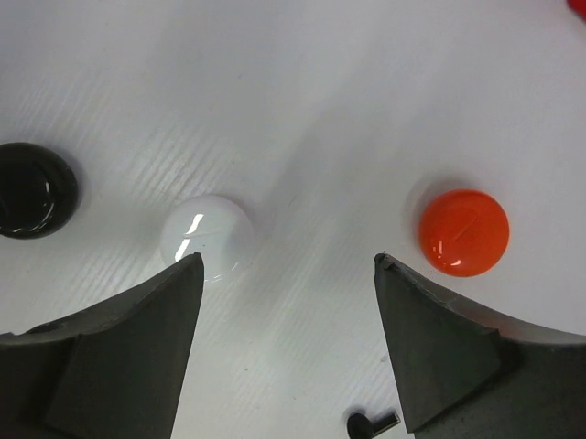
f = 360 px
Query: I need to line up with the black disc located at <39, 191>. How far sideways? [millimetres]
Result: Something like 122 millimetres to the left.
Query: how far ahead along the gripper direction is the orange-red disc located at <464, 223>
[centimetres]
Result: Around 3.6 centimetres to go.
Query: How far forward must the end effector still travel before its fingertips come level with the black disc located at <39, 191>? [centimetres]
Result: The black disc located at <39, 191>: 4.0 centimetres.
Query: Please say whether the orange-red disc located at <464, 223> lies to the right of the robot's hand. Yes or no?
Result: yes
